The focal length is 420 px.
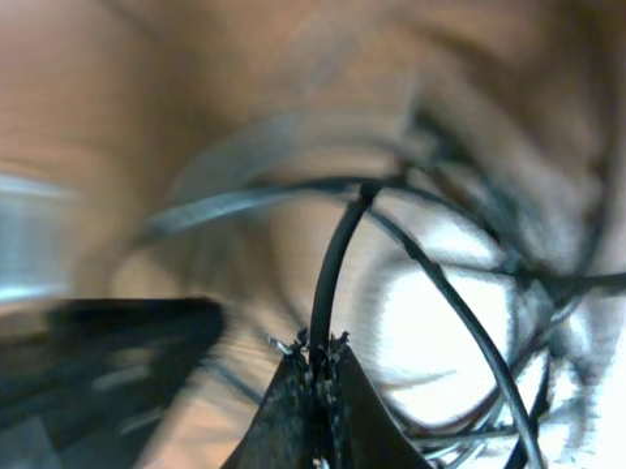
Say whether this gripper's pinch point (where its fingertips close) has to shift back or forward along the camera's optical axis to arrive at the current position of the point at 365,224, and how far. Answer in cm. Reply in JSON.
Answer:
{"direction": "forward", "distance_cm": 7.8}

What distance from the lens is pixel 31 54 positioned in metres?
0.26

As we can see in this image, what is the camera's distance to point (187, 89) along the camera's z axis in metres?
0.20

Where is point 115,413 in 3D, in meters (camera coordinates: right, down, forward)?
(-0.074, 0.067, 0.157)

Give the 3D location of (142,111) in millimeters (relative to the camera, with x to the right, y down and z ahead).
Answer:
(-91, -66, 224)

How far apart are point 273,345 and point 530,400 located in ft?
0.39

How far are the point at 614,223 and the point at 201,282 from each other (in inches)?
7.48

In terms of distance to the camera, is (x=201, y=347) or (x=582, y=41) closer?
(x=582, y=41)

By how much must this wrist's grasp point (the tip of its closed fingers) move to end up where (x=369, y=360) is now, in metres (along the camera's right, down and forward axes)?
(0.027, 0.022, 0.096)

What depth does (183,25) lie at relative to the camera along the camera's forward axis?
19.4 centimetres

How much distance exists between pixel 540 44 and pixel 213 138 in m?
0.14

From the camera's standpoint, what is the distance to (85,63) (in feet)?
0.78

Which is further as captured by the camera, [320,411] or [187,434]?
[187,434]

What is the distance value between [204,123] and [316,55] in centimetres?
6.9

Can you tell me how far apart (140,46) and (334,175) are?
0.412ft

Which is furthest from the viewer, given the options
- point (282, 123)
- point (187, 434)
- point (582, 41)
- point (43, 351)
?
point (187, 434)

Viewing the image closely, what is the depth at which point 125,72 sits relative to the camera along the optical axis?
0.22m

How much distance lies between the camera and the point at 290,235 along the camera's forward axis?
7.66 inches

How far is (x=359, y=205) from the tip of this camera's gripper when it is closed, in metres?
0.09

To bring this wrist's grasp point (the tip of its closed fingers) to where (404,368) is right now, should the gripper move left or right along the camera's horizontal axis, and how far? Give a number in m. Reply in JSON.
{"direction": "right", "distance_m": 0.041}

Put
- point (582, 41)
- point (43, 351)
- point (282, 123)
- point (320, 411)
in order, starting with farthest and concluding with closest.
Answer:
1. point (282, 123)
2. point (43, 351)
3. point (582, 41)
4. point (320, 411)

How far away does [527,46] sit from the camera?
0.13 m

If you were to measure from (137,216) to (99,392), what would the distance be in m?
0.12

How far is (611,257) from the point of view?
13.2 centimetres

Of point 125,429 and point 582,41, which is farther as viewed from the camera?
point 125,429

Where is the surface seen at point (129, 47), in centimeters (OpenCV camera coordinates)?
(-9.5, -9.7, 21.6)

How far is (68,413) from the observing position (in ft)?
0.46
